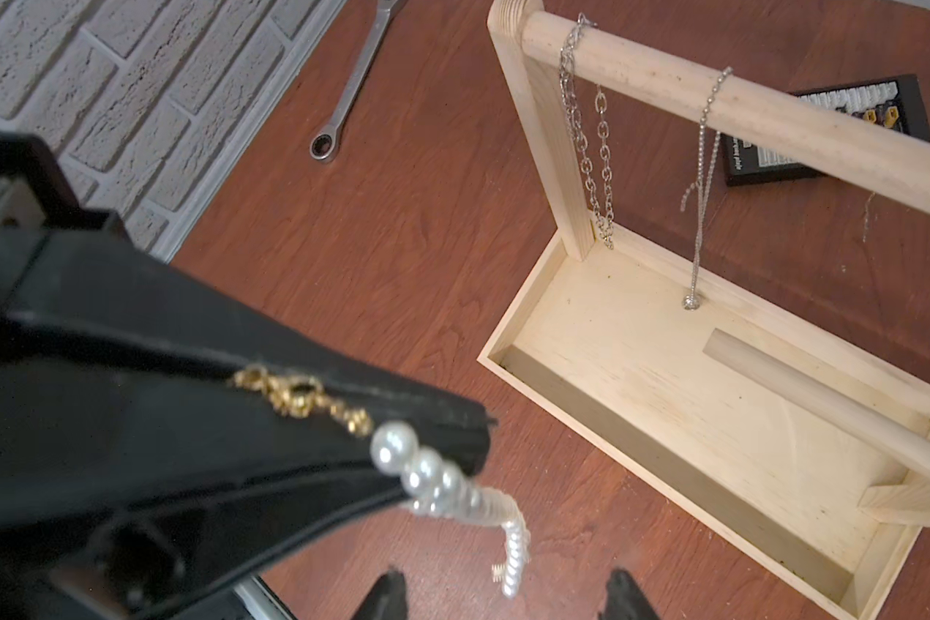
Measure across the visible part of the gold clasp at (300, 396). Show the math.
Physical span ≈ 2.3 cm
Endpoints: (232, 376), (371, 418)
Span in the image = sqrt((371 - 232)^2 + (418 - 376)^2) = 145 px
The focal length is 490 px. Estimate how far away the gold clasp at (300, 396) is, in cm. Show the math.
Distance = focal length * physical span / span in the image = 490 * 2.3 / 145 = 7.8 cm
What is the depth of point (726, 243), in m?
0.41
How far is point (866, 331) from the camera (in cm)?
37.3
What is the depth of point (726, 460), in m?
0.37
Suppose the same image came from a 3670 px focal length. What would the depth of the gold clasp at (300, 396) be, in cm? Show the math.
Distance = focal length * physical span / span in the image = 3670 * 2.3 / 145 = 58.2 cm
